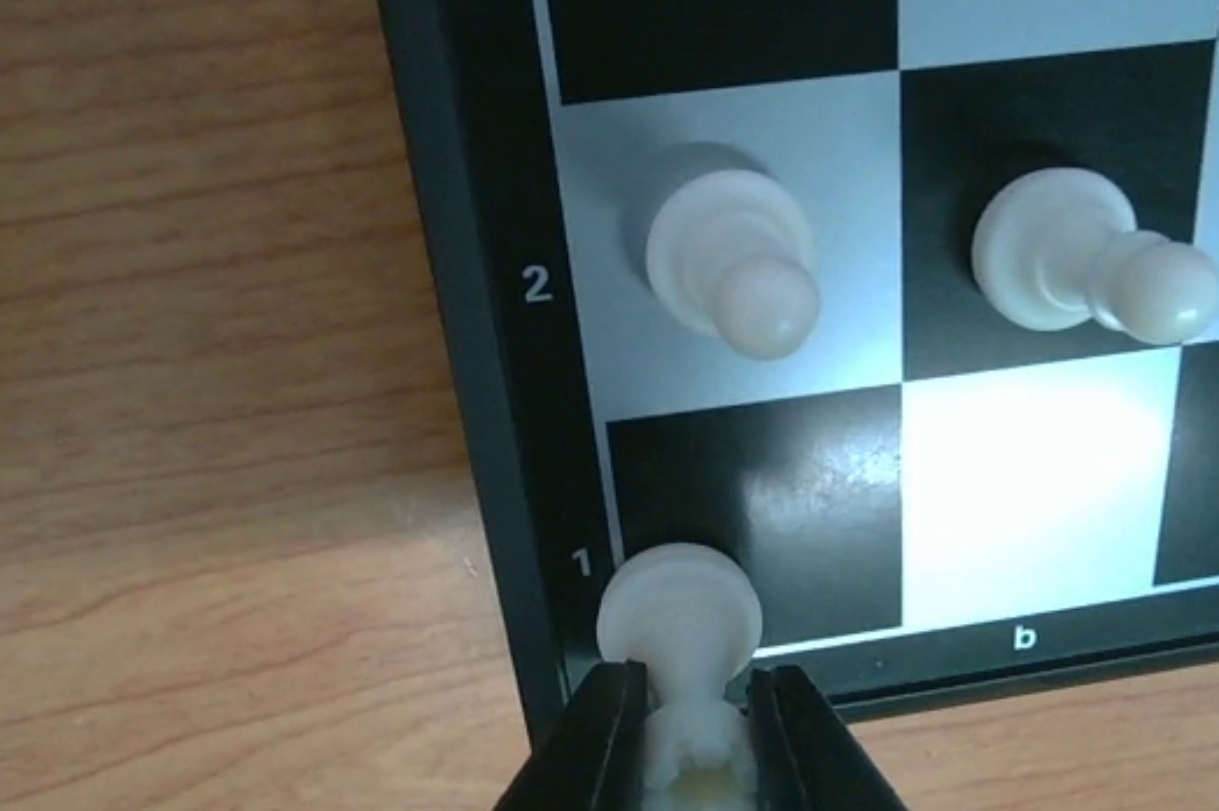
What would the white pawn near (1064, 257) measure tip to tip? [inches] Answer: 1 in
What's the as-the-crow-flies distance from the white pawn near (1064, 257) to the cream-white pawn near (681, 614)? [inches] Answer: 2 in
how far away is the white pawn near (1064, 257) from the camera in this shot
[inches] Answer: 3 in
